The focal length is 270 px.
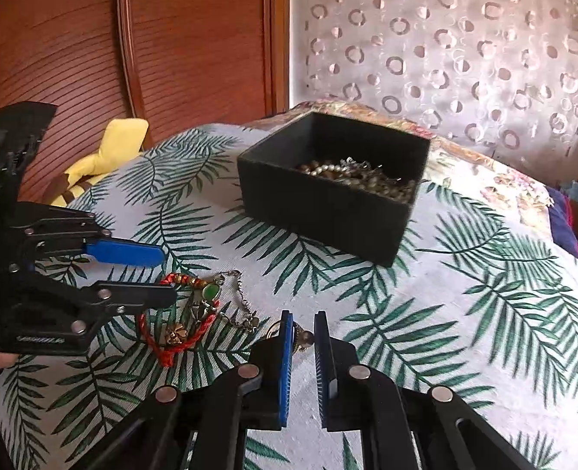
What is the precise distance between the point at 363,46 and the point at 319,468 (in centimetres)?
218.8

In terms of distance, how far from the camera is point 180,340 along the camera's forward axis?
14.3 centimetres

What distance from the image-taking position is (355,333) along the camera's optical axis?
0.144 metres

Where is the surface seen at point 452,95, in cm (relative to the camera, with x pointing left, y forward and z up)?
(-111.5, 141.6, 100.9)

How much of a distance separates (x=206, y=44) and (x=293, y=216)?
3.326 ft

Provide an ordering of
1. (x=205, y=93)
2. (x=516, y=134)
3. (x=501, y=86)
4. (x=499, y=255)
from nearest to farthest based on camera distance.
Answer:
(x=499, y=255) < (x=205, y=93) < (x=501, y=86) < (x=516, y=134)

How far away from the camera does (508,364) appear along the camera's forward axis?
112mm

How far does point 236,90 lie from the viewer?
1060mm

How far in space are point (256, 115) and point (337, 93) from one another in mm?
1050

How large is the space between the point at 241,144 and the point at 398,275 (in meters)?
0.267

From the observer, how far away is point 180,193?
0.857 feet

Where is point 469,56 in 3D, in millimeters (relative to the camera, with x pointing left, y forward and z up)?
(-1165, 1160, 1231)

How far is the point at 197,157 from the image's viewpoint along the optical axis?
325 millimetres

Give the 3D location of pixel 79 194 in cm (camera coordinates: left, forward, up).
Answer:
(47.2, 45.7, 10.1)

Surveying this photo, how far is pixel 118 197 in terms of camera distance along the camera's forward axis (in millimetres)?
270

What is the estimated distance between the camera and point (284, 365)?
0.267 feet

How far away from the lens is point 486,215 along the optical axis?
0.724ft

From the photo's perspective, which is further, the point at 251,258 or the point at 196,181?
the point at 196,181

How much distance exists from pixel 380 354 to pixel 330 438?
0.182ft

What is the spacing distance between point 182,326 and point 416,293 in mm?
154

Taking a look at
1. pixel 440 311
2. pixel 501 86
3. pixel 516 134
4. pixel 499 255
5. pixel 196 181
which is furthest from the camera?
pixel 516 134

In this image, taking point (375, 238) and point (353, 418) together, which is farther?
point (375, 238)

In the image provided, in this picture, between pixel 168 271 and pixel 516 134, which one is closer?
pixel 168 271
